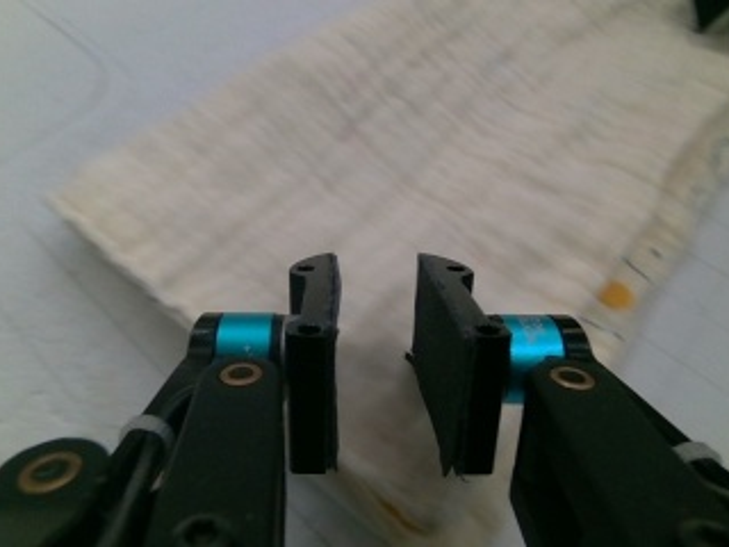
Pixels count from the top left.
I'd like to know the distance between the surface at [105, 329] and the cloth at [484, 137]. Answer in centimeters.

Somewhere around 14.4 cm.

Taking depth into account, what's the distance between the surface at [461, 254] and the surface at [689, 128]? Answer in centimeters.

Looks like 12.0 cm.

Is the cloth at [484, 137] more remote from the camera than the surface at [105, 329]? (Y/N)

Y

Is the surface at [258, 135] or is the surface at [151, 347] the farther one from the camera?

The surface at [258, 135] is the more distant one.

In terms of distance from the camera, does the surface at [317, 99] exceed the surface at [461, 254]? (Y/N)

Y

Between the surface at [151, 347] and the surface at [317, 99], what's the distance? Answer in centimeters.

Just about 11.3 cm.

Depth of the surface at [689, 128] from the viewer? Answer in centimeters.

Approximately 20.3 cm.

How far back from the lens is the surface at [550, 135]? Answer in centimeters.

Approximately 19.2 cm.

